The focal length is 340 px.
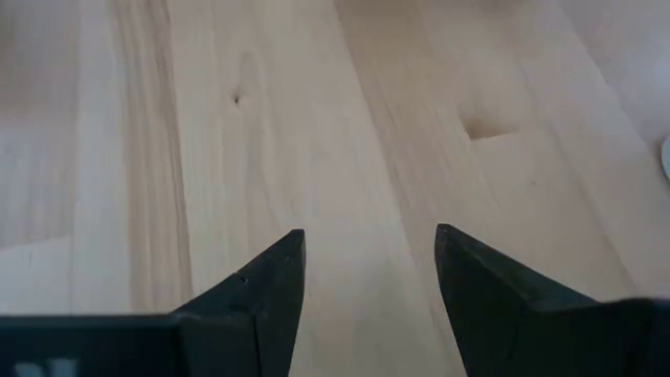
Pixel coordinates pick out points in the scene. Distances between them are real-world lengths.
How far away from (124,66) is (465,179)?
171 mm

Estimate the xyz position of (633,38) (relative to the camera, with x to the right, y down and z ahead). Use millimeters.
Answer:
(168, -85, 190)

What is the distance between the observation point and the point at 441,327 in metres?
0.124

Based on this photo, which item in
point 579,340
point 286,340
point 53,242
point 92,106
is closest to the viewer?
point 579,340

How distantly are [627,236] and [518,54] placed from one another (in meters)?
0.102

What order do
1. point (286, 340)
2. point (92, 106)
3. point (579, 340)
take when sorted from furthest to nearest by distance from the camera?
point (92, 106)
point (286, 340)
point (579, 340)

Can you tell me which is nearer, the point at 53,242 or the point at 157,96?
the point at 53,242

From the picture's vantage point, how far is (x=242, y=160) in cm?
14.7

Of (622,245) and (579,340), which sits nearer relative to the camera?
(579,340)

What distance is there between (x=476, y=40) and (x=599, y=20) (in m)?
0.078

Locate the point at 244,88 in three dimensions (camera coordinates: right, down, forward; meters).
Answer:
(-0.044, -0.048, 0.162)

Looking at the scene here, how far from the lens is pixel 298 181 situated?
14.4 cm

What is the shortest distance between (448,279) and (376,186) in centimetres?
5.9

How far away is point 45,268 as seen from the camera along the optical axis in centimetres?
12.6

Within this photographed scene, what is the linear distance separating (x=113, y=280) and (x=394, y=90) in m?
0.144

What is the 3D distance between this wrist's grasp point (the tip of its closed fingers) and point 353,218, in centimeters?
3.1

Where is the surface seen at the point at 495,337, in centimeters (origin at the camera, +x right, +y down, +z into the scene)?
(3.4, 3.2, 7.2)

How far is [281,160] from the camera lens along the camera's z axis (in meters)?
0.148

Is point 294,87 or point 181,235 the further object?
point 294,87

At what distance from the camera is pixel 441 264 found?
9.8 centimetres

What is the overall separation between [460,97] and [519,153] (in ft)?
0.126

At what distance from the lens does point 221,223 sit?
136 mm

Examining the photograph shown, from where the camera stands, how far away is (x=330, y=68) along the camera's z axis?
17.0cm

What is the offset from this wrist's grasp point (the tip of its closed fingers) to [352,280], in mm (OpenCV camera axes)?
(-4, 16, 20)

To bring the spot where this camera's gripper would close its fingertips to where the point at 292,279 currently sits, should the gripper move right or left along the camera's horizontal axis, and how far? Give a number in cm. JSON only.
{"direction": "left", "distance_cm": 2.1}

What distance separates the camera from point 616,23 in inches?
7.62

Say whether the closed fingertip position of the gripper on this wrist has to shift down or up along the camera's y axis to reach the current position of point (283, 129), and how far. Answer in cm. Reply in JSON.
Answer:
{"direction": "up", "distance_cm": 4.6}
